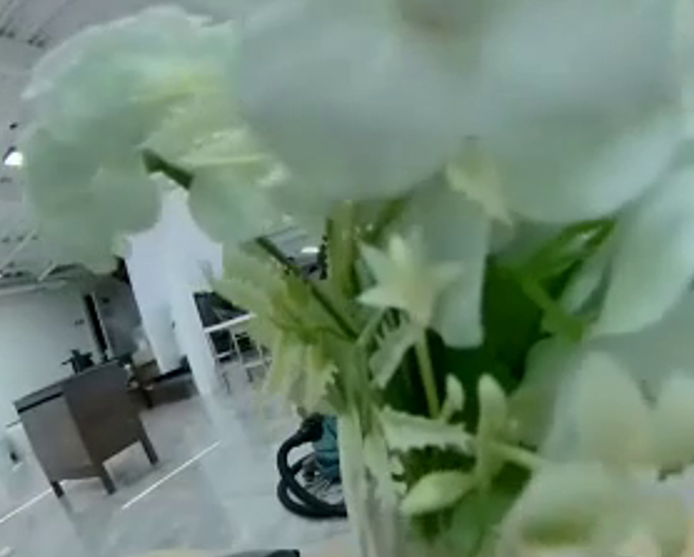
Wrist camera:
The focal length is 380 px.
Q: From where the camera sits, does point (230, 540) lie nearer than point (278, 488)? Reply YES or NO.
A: YES
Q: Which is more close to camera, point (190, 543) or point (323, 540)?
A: point (323, 540)
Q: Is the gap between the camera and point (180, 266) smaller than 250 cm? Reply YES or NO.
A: NO
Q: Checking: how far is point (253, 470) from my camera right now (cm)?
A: 183
